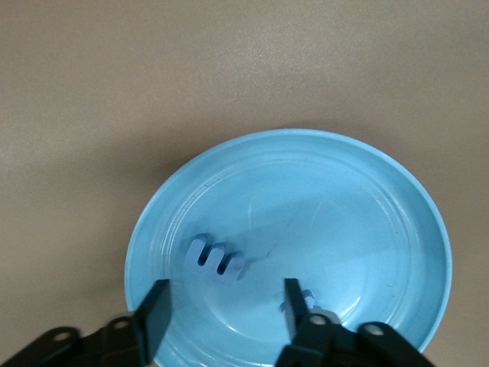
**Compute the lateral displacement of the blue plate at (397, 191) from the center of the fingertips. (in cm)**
10.0 centimetres to the right.

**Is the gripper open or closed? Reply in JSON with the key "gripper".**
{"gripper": "open"}

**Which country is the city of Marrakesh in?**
Marrakesh is in Morocco.

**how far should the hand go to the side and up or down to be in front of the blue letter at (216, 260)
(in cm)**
0.8 centimetres to the left; 0.8 centimetres up.

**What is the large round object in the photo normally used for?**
Serving or holding food

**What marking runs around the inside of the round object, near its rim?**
Thin circular ridges

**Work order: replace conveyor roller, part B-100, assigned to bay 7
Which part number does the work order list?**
The work order lists part B-100.

